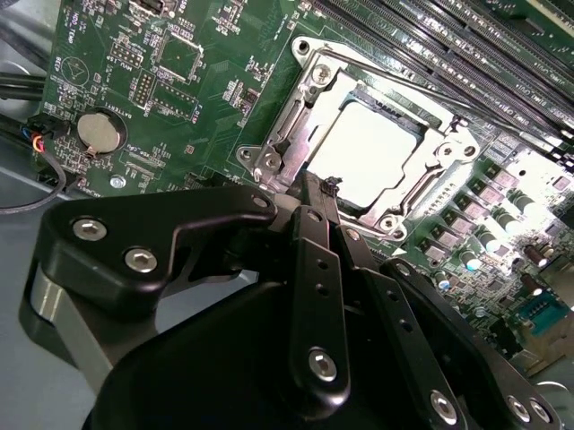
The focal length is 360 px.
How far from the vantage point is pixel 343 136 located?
0.532ft

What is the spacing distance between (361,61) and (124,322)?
0.14m

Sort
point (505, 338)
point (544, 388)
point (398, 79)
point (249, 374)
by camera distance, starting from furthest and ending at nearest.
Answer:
point (505, 338) → point (544, 388) → point (398, 79) → point (249, 374)

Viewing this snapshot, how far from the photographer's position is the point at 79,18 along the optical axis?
0.486ft

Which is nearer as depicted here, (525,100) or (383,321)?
(383,321)

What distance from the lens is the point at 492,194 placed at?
17.6cm

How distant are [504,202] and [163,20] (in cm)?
18.8

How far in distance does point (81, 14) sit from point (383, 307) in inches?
6.48

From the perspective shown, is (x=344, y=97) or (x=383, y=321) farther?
(x=344, y=97)

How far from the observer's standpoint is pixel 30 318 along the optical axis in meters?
0.08

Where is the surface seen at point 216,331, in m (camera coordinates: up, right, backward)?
(-0.023, -0.013, -0.069)

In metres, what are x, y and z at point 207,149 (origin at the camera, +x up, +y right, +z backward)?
(0.032, -0.039, -0.176)

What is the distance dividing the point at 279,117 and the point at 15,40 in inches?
5.18

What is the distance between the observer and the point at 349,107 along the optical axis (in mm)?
155

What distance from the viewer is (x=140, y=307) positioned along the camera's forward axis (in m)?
0.07

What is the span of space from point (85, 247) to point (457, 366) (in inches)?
3.64

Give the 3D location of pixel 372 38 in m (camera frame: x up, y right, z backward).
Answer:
(0.073, 0.036, -0.147)

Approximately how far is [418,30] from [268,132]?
0.08 metres

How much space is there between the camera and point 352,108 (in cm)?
15.6

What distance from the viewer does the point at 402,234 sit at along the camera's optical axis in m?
0.20

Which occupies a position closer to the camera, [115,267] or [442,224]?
[115,267]

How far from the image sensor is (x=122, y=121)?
0.17 m

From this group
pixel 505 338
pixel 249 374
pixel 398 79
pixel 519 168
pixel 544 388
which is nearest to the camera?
pixel 249 374
